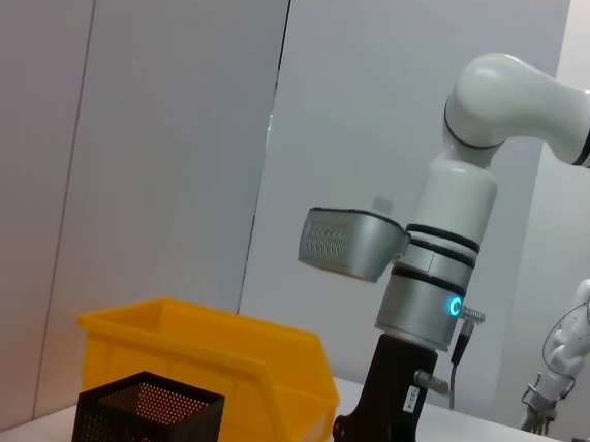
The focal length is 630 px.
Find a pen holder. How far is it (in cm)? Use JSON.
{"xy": [141, 425], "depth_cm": 39.1}
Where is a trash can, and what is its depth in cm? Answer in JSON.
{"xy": [206, 365], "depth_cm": 52.3}
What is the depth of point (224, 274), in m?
0.918
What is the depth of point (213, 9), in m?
0.764
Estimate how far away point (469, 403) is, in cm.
89.8
